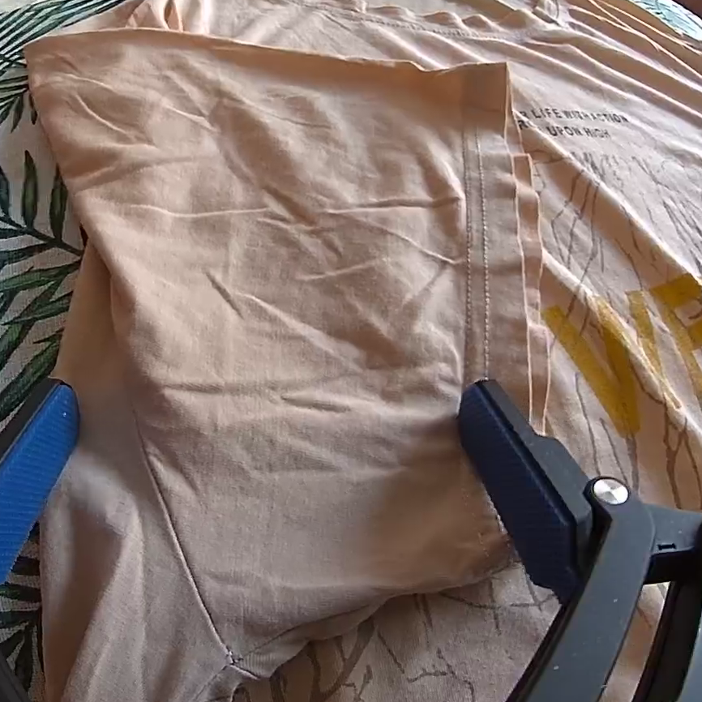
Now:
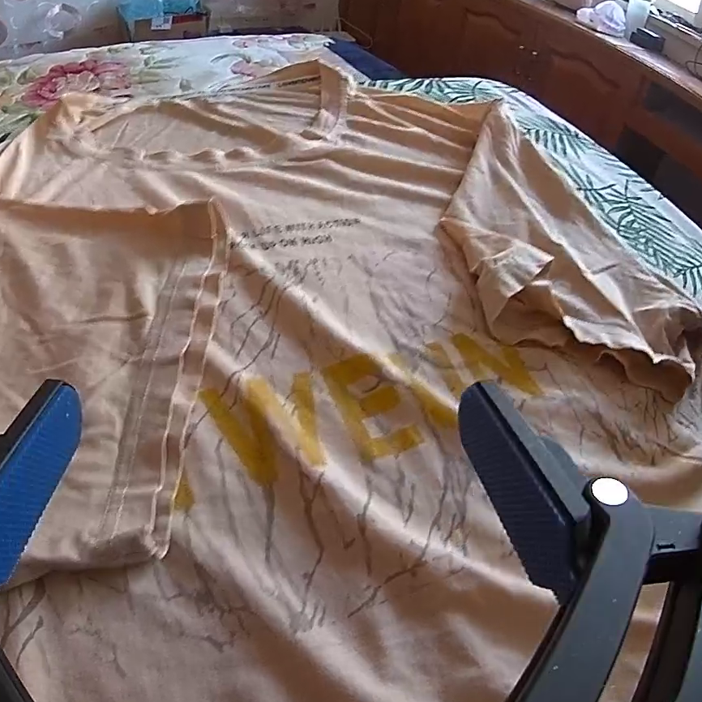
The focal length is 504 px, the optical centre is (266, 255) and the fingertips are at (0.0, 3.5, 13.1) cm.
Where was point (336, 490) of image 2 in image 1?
[698, 439]
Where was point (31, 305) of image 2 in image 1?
[280, 178]
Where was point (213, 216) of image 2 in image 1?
[506, 80]
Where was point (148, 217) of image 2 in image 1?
[417, 75]
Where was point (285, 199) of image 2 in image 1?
[547, 81]
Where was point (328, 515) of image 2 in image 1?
[691, 470]
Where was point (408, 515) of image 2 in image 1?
out of view
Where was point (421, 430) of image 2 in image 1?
out of view
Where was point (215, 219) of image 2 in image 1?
[506, 85]
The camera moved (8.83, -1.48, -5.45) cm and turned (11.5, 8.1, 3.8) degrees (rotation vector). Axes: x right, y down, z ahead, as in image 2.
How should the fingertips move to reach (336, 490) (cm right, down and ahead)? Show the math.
Match in image 1: (698, 439)
Lens distortion: too large to triangulate
Estimated depth ≈ 15.6 cm
Right of the camera ≈ 2.4 cm
Down from the camera ≈ 8.0 cm
Offset = (right, down, depth) - fingertips = (2.4, 8.0, 15.6) - (0.0, 3.5, 13.1) = (2.4, 4.5, 2.5) cm
Between the fingers? no
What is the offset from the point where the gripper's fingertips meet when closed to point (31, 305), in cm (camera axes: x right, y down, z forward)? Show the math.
Match in image 1: (280, 178)
Lens distortion: too large to triangulate
Estimated depth ≈ 20.9 cm
Right of the camera ≈ -10.6 cm
Down from the camera ≈ 2.2 cm
Offset = (right, down, depth) - fingertips = (-10.6, 2.2, 20.9) - (0.0, 3.5, 13.1) = (-10.6, -1.3, 7.8) cm
Between the fingers? no
